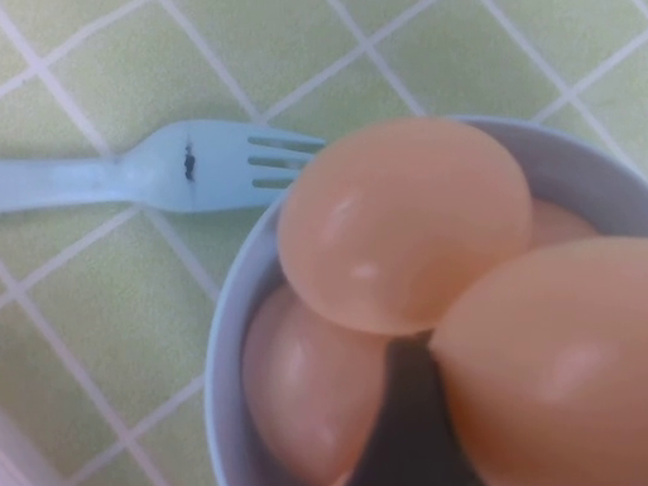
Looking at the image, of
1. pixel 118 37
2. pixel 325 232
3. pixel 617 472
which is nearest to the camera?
pixel 617 472

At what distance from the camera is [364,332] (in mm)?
165

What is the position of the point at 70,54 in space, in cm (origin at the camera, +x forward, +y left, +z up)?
(22.7, 7.6, 5.6)

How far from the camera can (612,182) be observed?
186 mm

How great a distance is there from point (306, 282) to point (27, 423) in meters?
0.096

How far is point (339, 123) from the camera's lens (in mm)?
233

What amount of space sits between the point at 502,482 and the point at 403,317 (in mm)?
50

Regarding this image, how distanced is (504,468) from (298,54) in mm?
162

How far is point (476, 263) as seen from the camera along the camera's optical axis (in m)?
0.149

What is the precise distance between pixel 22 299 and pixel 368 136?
11.1 cm

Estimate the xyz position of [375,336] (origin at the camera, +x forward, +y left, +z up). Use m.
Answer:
(0.163, -0.011, -0.020)

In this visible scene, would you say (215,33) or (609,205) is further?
(215,33)

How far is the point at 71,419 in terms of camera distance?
0.668ft

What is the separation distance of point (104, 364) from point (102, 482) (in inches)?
1.23

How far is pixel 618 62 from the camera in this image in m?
0.250

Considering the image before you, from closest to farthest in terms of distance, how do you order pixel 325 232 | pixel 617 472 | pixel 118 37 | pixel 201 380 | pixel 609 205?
pixel 617 472
pixel 325 232
pixel 609 205
pixel 201 380
pixel 118 37

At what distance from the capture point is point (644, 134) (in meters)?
0.246

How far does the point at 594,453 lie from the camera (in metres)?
0.098

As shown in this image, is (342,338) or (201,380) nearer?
(342,338)

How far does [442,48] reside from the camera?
243mm

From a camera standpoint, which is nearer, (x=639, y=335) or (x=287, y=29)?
(x=639, y=335)

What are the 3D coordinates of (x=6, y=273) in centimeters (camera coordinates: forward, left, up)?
(21.0, 8.8, -0.8)

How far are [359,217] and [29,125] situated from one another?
119 mm
